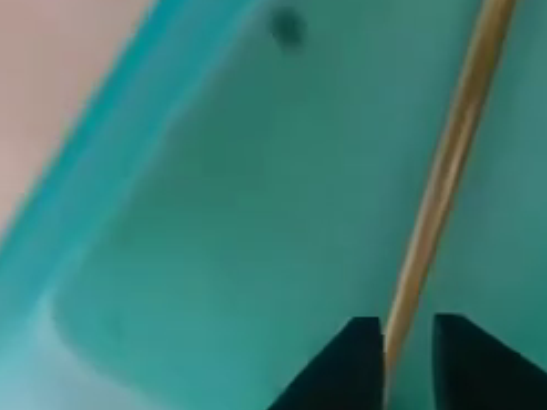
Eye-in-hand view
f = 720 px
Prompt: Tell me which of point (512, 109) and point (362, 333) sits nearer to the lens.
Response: point (362, 333)

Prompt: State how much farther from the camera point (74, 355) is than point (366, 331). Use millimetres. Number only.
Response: 85

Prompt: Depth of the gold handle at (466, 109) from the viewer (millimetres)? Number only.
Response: 143

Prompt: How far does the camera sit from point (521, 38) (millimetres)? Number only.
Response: 137

